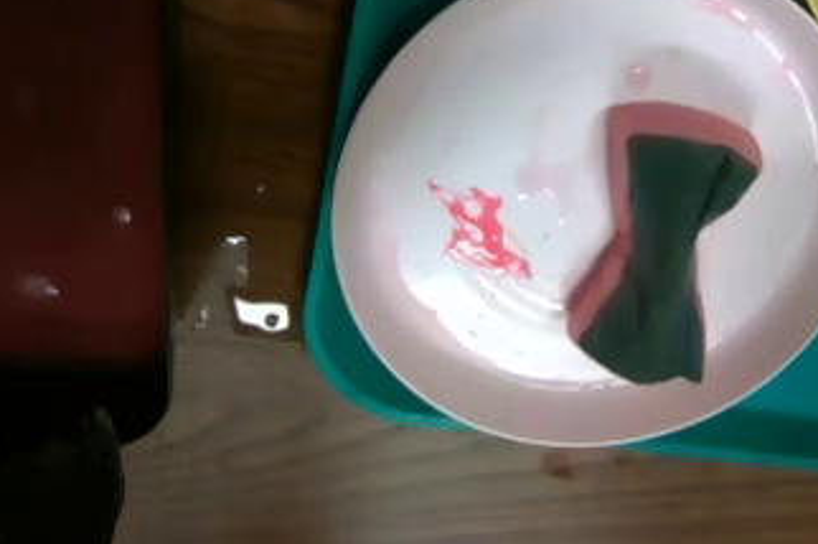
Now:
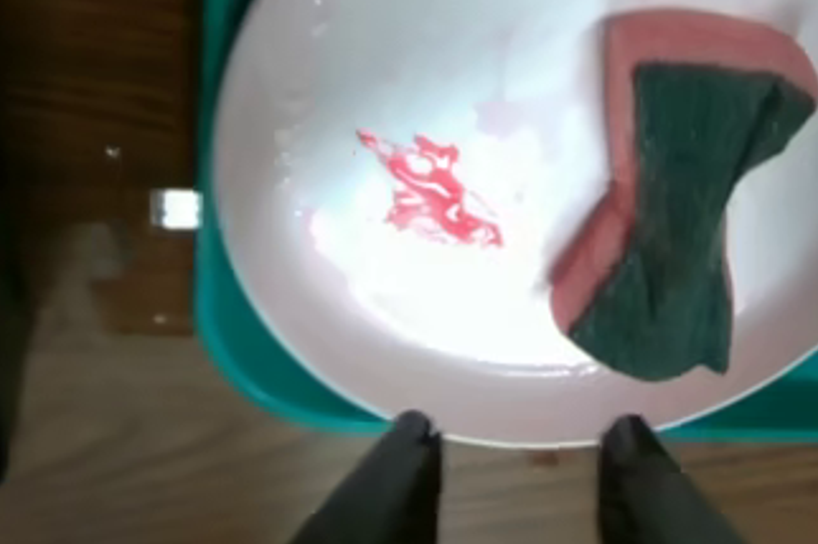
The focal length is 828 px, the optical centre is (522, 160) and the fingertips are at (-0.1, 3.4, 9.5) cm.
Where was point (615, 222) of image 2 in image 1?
[617, 260]
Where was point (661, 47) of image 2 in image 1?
[648, 126]
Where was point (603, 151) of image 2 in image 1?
[608, 207]
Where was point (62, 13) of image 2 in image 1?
[237, 90]
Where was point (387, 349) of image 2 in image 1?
[444, 357]
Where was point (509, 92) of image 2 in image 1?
[539, 159]
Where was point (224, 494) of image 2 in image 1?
[298, 483]
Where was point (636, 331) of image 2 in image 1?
[629, 341]
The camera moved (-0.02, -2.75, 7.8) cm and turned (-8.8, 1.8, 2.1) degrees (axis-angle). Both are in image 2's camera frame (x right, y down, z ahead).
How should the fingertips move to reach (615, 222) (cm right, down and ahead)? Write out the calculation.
Same point in image 1: (617, 260)
Lens distortion: small
With the camera's turn undone = (617, 260) rotated by (8.8, -1.8, -2.1) degrees = (591, 129)
Shift in y = 129 - 222 = -93 px
Pixels from centre = 129 - 160 = -31 px
Depth = (focal length * move down - pixels from centre * move ahead) / shift = (828 * (-2.75) - (-31) * 7.8) / (-93) = (-2277 - (-241.8)) / (-93) = -2035.2 / (-93) = 21.9 cm
Right of the camera = (x - centre x) * depth / focal length = (615 - 522) * 21.9 / 828 = 2.5 cm
Down from the camera = (y - centre y) * depth / focal length = (222 - 160) * 21.9 / 828 = 1.6 cm
From the fingertips = (right, down, depth) - fingertips = (2.5, 1.6, 21.9) - (-0.1, 3.4, 9.5) = (2.6, -1.8, 12.4) cm
If I closed now, would that point be between the fingertips? no
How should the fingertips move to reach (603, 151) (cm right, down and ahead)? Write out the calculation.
Same point in image 1: (608, 207)
Lens distortion: small
With the camera's turn undone = (608, 207) rotated by (8.8, -1.8, -2.1) degrees = (581, 77)
Shift in y = 77 - 151 = -74 px
Pixels from centre = 77 - 160 = -83 px
Depth = (focal length * move down - pixels from centre * move ahead) / shift = (828 * (-2.75) - (-83) * 7.8) / (-74) = (-2277 - (-647.4)) / (-74) = -1629.6 / (-74) = 22.0 cm
Right of the camera = (x - centre x) * depth / focal length = (603 - 522) * 22.0 / 828 = 2.2 cm
Down from the camera = (y - centre y) * depth / focal length = (151 - 160) * 22.0 / 828 = -0.2 cm
From the fingertips = (right, down, depth) - fingertips = (2.2, -0.2, 22.0) - (-0.1, 3.4, 9.5) = (2.3, -3.6, 12.5) cm
If I closed now, would that point be between the fingertips? no
